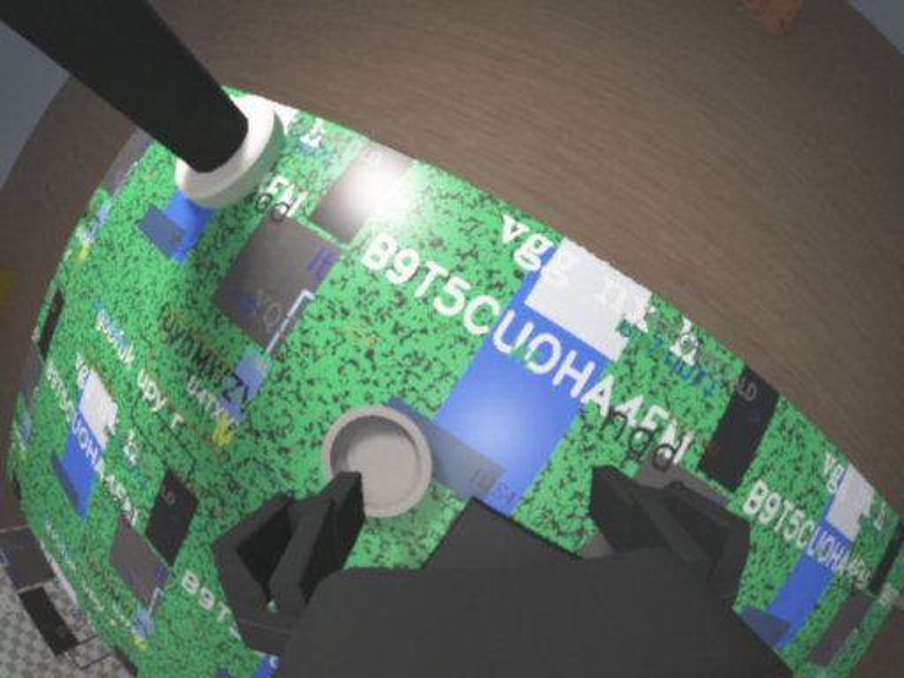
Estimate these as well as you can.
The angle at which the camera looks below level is 80°.
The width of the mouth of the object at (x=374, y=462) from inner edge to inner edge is 4.6 cm.
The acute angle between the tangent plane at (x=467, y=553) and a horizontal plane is 0°.
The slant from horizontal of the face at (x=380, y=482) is 2°.
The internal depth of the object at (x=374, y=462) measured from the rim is 1.1 cm.
